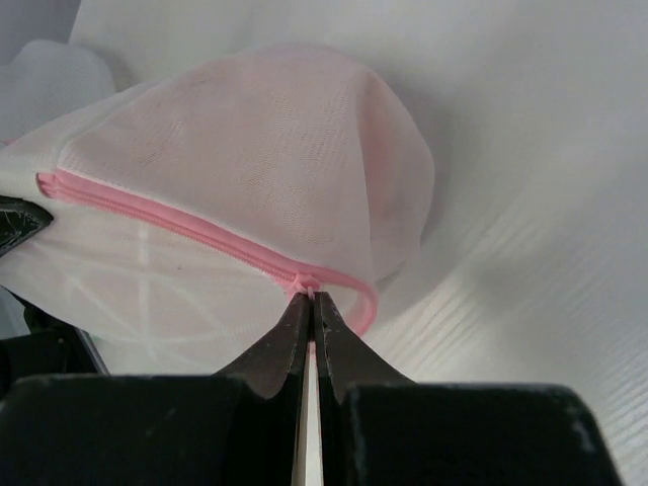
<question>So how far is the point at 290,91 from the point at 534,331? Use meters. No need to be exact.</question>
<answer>approximately 0.17m</answer>
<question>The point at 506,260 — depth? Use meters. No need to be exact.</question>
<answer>approximately 0.21m</answer>
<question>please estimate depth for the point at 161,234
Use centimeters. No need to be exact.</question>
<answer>approximately 16cm</answer>
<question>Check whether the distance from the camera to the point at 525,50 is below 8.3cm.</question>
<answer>no</answer>
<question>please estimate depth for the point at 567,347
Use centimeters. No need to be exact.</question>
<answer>approximately 19cm</answer>
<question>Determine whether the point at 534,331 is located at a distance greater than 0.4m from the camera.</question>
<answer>no</answer>
